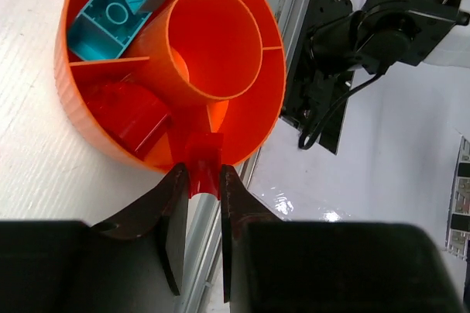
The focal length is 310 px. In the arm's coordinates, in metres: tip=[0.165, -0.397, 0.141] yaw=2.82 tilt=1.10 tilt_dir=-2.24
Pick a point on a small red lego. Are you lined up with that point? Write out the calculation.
Small red lego: pixel (204, 160)
Spot straight below the gripper: (205, 170)
Error right in the picture: about -0.006 m
Error up in the picture: about 0.004 m
Picture right, in the arm's axes = (cos(yaw), sin(yaw)) = (cos(2.82), sin(2.82)) = (-0.949, 0.316)
Picture up, in the arm's axes = (-sin(yaw), cos(yaw)) = (-0.316, -0.949)
Move = error right * picture right + error up * picture up = -0.006 * (-0.949, 0.316) + 0.004 * (-0.316, -0.949) = (0.004, -0.006) m
Goal = tip + move = (0.165, -0.397) + (0.004, -0.006) = (0.169, -0.403) m
Distance to move = sqrt(0.004^2 + (-0.006)^2) = 0.007 m
Lined up (within 0.02 m)? 0.007 < 0.02, so yes
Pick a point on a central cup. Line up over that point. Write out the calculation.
Central cup: pixel (215, 43)
Spot straight below the gripper: (205, 170)
Error right in the picture: about 0.035 m
Error up in the picture: about 0.089 m
Picture right, in the arm's axes = (cos(yaw), sin(yaw)) = (cos(2.82), sin(2.82)) = (-0.949, 0.316)
Picture up, in the arm's axes = (-sin(yaw), cos(yaw)) = (-0.316, -0.949)
Move = error right * picture right + error up * picture up = 0.035 * (-0.949, 0.316) + 0.089 * (-0.316, -0.949) = (-0.061, -0.073) m
Goal = tip + move = (0.165, -0.397) + (-0.061, -0.073) = (0.104, -0.470) m
Distance to move = sqrt((-0.061)^2 + (-0.073)^2) = 0.095 m
Already lined up (within 0.02 m)? 0.095 >= 0.02, so no
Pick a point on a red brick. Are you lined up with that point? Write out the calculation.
Red brick: pixel (125, 111)
Spot straight below the gripper: (205, 170)
Error right in the picture: about -0.028 m
Error up in the picture: about 0.032 m
Picture right, in the arm's axes = (cos(yaw), sin(yaw)) = (cos(2.82), sin(2.82)) = (-0.949, 0.316)
Picture up, in the arm's axes = (-sin(yaw), cos(yaw)) = (-0.316, -0.949)
Move = error right * picture right + error up * picture up = -0.028 * (-0.949, 0.316) + 0.032 * (-0.316, -0.949) = (0.016, -0.039) m
Goal = tip + move = (0.165, -0.397) + (0.016, -0.039) = (0.181, -0.436) m
Distance to move = sqrt(0.016^2 + (-0.039)^2) = 0.042 m
Lined up (within 0.02 m)? 0.042 >= 0.02, so no
